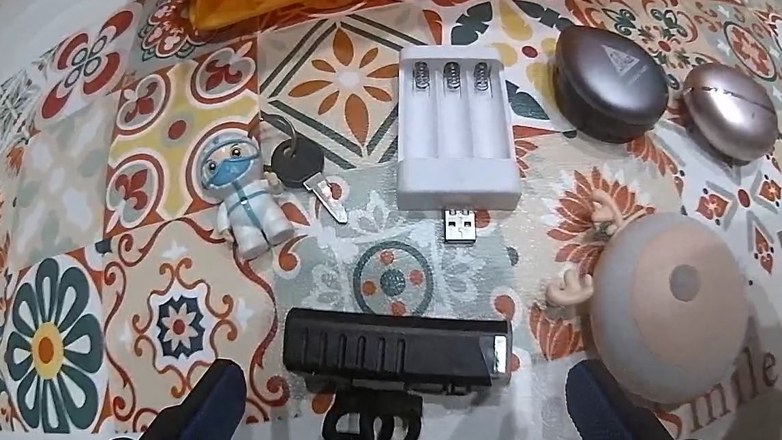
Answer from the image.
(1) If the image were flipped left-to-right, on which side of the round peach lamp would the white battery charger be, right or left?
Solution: right
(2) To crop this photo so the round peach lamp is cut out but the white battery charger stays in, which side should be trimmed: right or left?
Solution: right
